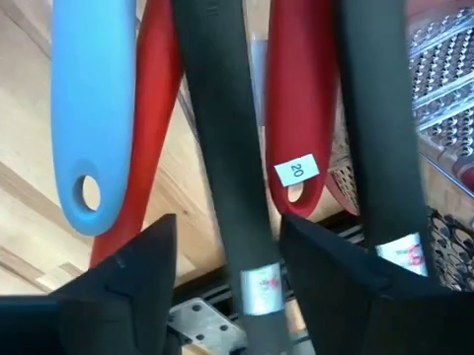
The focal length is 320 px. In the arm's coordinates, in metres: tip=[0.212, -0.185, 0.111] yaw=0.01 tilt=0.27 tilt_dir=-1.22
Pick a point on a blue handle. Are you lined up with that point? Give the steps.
Blue handle: pixel (93, 109)
Spot straight below the gripper: (235, 228)
Offset right in the picture ≈ -0.041 m
Offset up in the picture ≈ 0.042 m
Picture right, in the arm's axes = (cos(yaw), sin(yaw)) = (cos(0.01), sin(0.01)) = (1.000, 0.010)
Picture up, in the arm's axes = (-sin(yaw), cos(yaw)) = (-0.010, 1.000)
Move = offset right × picture right + offset up × picture up = -0.041 × (1.000, 0.010) + 0.042 × (-0.010, 1.000) = (-0.041, 0.042) m
New position = tip + move = (0.212, -0.185) + (-0.041, 0.042) = (0.171, -0.143) m
Length of the move = √((-0.041)² + 0.042²) = 0.059 m
Lined up (within 0.02 m)? 0.059 ≥ 0.02, so no
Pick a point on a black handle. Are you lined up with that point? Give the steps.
Black handle: pixel (226, 177)
Spot straight below the gripper: (235, 228)
Offset right in the picture ≈ -0.005 m
Offset up in the picture ≈ 0.024 m
Picture right, in the arm's axes = (cos(yaw), sin(yaw)) = (cos(0.01), sin(0.01)) = (1.000, 0.010)
Picture up, in the arm's axes = (-sin(yaw), cos(yaw)) = (-0.010, 1.000)
Move = offset right × picture right + offset up × picture up = -0.005 × (1.000, 0.010) + 0.024 × (-0.010, 1.000) = (-0.005, 0.024) m
New position = tip + move = (0.212, -0.185) + (-0.005, 0.024) = (0.207, -0.161) m
Length of the move = √((-0.005)² + 0.024²) = 0.025 m
Lined up (within 0.02 m)? 0.025 ≥ 0.02, so no
